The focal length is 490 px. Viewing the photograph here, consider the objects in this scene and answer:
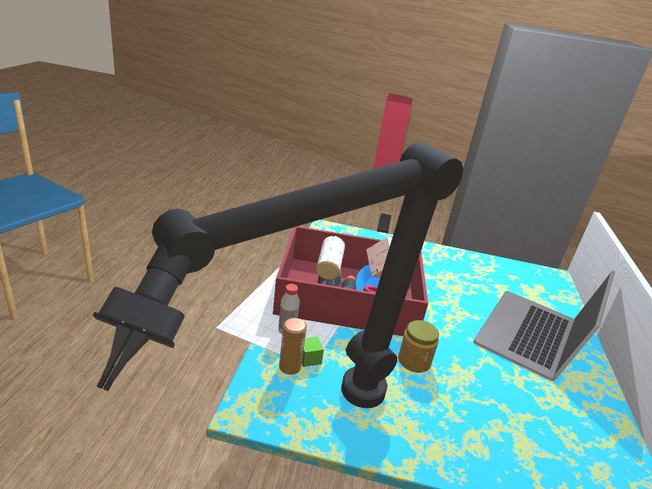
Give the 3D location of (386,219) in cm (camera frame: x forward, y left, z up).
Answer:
(273.5, -33.7, 13.8)

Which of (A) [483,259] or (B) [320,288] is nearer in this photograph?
(B) [320,288]

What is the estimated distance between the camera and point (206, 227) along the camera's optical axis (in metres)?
0.799

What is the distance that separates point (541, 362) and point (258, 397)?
743 millimetres

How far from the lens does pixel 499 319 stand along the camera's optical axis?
1.421 metres

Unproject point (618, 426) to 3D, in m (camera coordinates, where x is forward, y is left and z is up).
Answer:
(1.139, -0.682, -0.425)

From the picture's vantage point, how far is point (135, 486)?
157.9cm

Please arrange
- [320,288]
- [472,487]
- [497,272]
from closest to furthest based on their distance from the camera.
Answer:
[472,487] < [320,288] < [497,272]

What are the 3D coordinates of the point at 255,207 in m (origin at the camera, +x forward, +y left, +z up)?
(0.815, 0.119, 0.062)

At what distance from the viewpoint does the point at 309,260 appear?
1576mm

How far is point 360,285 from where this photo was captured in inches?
55.49

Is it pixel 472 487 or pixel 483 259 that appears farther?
pixel 483 259

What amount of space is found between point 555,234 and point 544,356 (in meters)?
1.263

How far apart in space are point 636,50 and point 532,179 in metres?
0.641

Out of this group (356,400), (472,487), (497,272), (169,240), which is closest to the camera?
(169,240)

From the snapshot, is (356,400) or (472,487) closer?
(472,487)

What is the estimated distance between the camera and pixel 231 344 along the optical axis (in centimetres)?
219.8

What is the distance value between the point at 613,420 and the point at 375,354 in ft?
2.027

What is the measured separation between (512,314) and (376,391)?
1.921 ft

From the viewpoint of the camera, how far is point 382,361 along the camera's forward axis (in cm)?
103.0

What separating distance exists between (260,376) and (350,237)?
556 mm

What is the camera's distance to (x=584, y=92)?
2.065 m

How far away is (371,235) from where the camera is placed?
5.878ft
